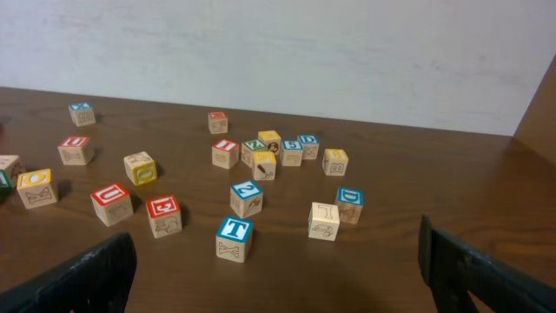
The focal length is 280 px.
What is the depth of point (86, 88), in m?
0.598
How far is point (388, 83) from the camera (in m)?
0.585
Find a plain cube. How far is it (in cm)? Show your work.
Pixel: (325, 216)
Edges: (321, 239), (326, 205)
Span in pixels = sqrt((326 - 321)^2 + (239 - 205)^2) = 34 px
Real span ≈ 3.9 cm
Distance = focal length * real span / span in pixels = 280 * 3.9 / 34 = 32.1 cm
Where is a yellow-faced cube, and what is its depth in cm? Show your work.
Pixel: (36, 188)
Edges: (32, 171), (40, 205)
Span in pixels = sqrt((40 - 32)^2 + (205 - 171)^2) = 35 px
Real span ≈ 4.0 cm
Distance = focal length * real span / span in pixels = 280 * 4.0 / 35 = 32.0 cm
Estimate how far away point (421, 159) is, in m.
0.509
